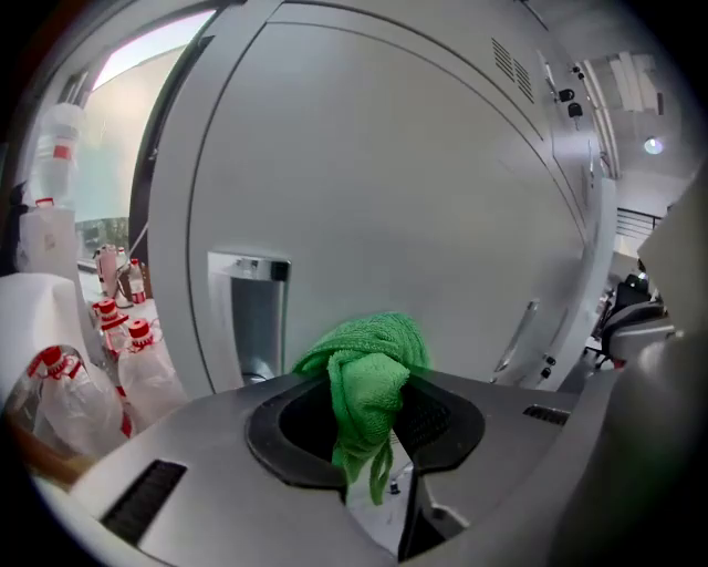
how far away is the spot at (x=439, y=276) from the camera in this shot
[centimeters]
About 10.4 centimeters.
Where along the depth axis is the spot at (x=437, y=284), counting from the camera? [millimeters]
About 105 millimeters.
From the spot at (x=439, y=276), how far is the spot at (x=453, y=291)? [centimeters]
About 1.8 centimeters.
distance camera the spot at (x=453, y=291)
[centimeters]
About 11.0 centimeters.
